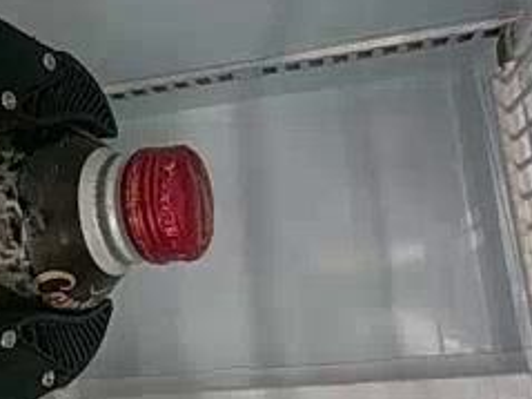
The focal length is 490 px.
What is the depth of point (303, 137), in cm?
31.3
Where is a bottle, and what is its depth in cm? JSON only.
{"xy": [14, 217], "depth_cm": 13.5}
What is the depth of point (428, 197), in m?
0.294
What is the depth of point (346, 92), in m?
0.310
